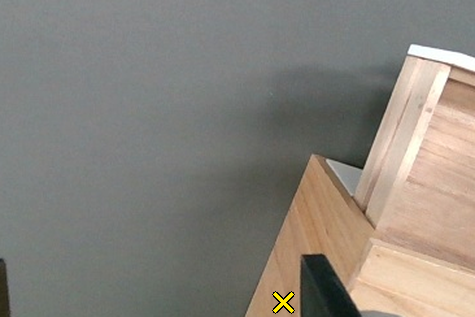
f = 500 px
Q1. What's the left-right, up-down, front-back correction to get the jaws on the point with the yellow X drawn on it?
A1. right 10.6 cm, down 17.1 cm and forward 32.7 cm

